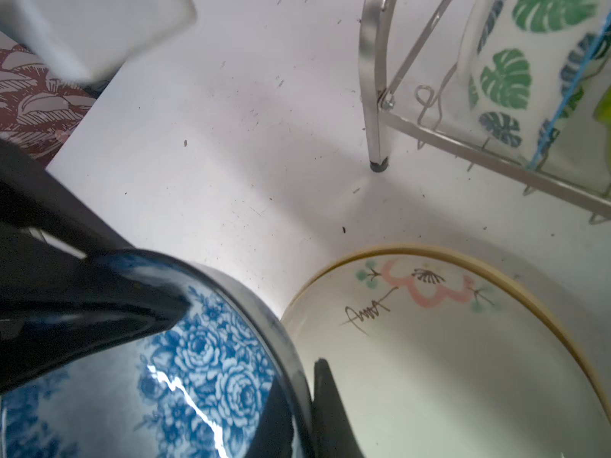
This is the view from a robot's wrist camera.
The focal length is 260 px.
Q: How far off is the point at (487, 14) from whoever took this picture (cm)?
A: 12.2
Q: What's the length of the vector from the point at (267, 183) to the point at (101, 302) (cm)?
A: 20.7
Q: In the actual world, the point at (487, 14) is how far from the point at (491, 341) (cm)?
A: 16.9
Q: Which one's nearer, the point at (274, 31) or the point at (101, 302)?
A: point at (101, 302)
Q: which is nearer, the point at (491, 341) or the point at (173, 404)
A: point at (173, 404)
Q: How much distance lies between the point at (173, 404) and the point at (274, 31), point to point (cm)?
A: 37.6
Q: please estimate depth for the point at (267, 183)
Give it in cm.
A: 27.5
Q: How far back from the lens is the point at (361, 381) (cm)?
A: 18.5
